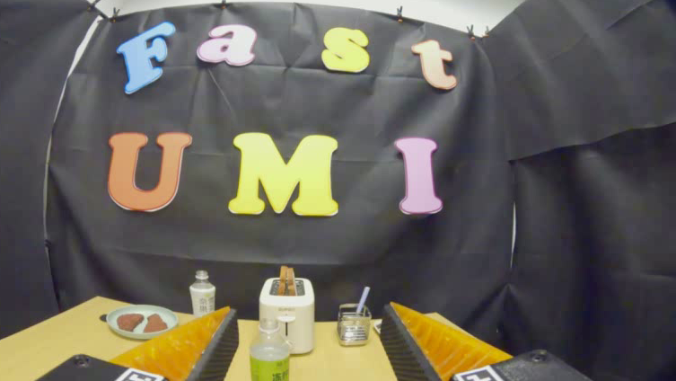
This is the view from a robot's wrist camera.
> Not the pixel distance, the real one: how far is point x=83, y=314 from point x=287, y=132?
approximately 92.9 centimeters
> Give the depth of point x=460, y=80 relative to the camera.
approximately 107.2 centimeters
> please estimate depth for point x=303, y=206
approximately 88.7 centimeters
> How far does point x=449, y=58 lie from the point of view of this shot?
approximately 108.7 centimeters
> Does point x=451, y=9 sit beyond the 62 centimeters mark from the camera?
yep
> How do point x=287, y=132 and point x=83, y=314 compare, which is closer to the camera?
point x=83, y=314
